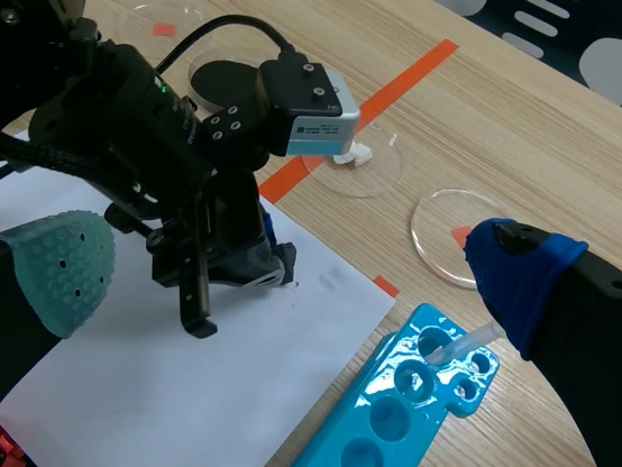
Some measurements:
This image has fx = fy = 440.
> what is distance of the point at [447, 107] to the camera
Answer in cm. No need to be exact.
44
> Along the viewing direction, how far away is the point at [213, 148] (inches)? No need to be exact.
8
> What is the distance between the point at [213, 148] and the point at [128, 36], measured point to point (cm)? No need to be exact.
29
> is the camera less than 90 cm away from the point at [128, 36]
Yep.
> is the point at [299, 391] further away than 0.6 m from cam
Nope.
